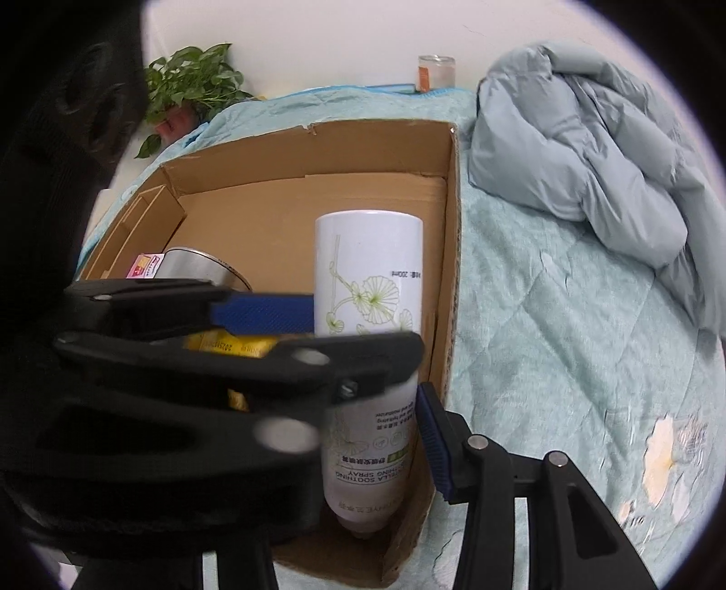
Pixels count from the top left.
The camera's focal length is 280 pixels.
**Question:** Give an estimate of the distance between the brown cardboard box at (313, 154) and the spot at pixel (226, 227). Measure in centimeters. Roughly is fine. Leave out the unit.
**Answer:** 13

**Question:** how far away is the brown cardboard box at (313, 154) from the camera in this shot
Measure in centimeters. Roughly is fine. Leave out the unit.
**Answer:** 28

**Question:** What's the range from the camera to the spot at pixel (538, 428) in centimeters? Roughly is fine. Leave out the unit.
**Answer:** 14

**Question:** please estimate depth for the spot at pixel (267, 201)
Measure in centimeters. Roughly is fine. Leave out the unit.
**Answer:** 30

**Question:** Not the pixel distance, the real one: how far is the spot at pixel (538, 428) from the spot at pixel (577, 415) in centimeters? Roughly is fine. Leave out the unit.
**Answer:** 4

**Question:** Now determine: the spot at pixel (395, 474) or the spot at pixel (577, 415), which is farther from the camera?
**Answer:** spot at pixel (577, 415)

